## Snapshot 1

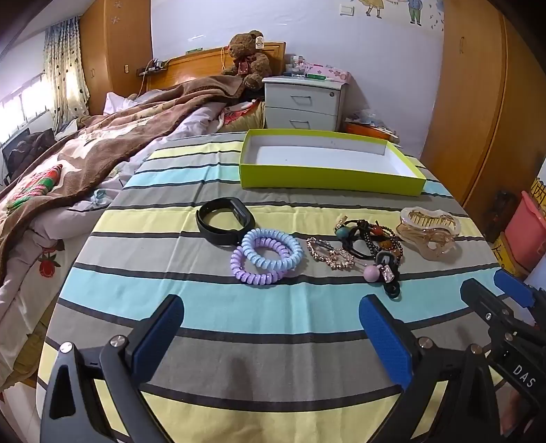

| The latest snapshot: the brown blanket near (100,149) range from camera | 54.4 cm |
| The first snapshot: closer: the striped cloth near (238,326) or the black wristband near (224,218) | The striped cloth |
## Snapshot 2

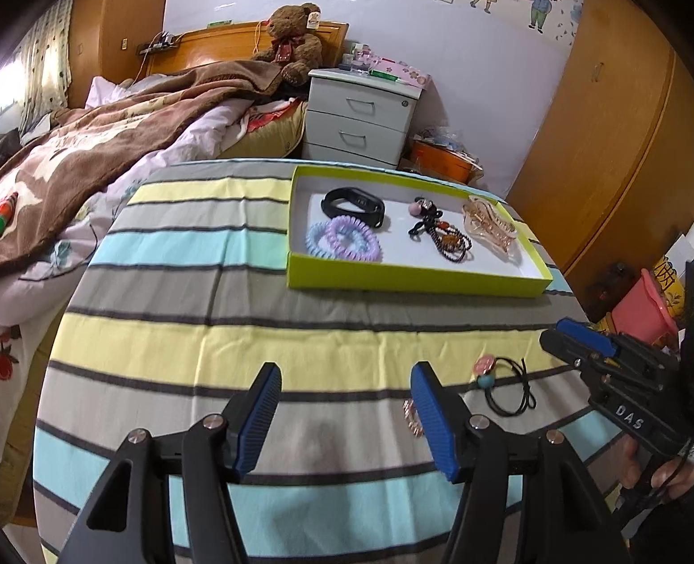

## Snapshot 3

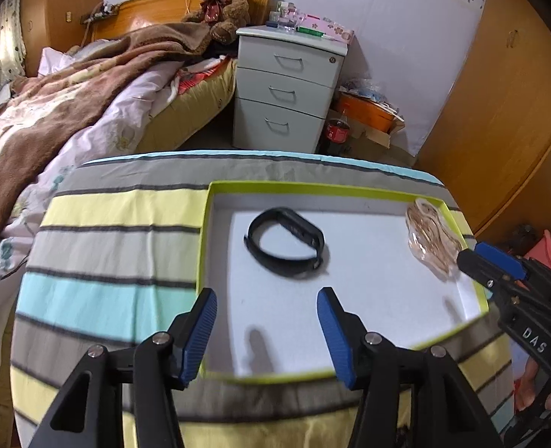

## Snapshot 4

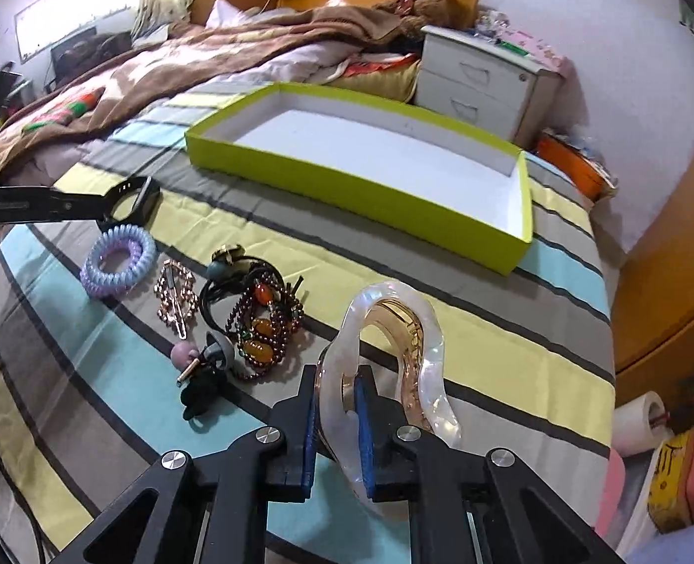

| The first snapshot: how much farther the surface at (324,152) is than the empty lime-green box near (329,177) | 10.4 cm |
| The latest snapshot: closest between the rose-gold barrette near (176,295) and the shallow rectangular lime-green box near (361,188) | The rose-gold barrette |
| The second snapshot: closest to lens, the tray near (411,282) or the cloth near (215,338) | The cloth |
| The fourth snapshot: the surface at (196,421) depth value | 12.1 cm |
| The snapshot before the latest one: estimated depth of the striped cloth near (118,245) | 17.3 cm |
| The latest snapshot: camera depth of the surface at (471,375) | 14.7 cm |
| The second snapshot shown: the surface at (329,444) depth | 13.8 cm |
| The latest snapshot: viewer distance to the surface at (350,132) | 28.2 cm |
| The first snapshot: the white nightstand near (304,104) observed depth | 95.8 cm |
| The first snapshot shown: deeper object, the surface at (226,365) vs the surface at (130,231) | The surface at (130,231) |
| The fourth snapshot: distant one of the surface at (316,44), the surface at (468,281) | The surface at (316,44) |
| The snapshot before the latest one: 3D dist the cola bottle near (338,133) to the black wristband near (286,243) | 91.1 cm |
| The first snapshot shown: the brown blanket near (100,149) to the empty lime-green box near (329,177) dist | 77.0 cm |
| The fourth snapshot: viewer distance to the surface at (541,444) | 12.3 cm |
